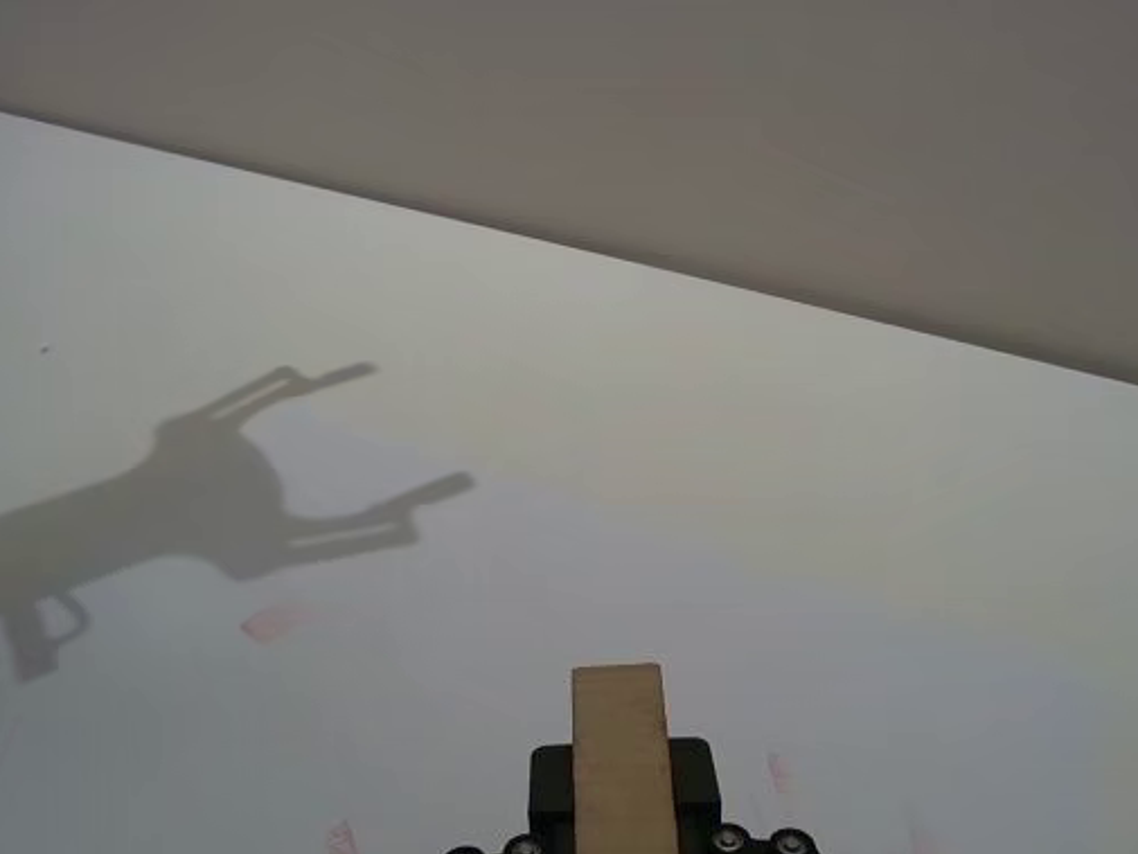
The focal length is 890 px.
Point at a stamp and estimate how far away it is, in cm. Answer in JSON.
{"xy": [623, 728], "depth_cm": 15.9}
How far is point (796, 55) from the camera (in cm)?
35.5
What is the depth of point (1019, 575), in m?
0.285
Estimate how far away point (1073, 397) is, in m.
0.363
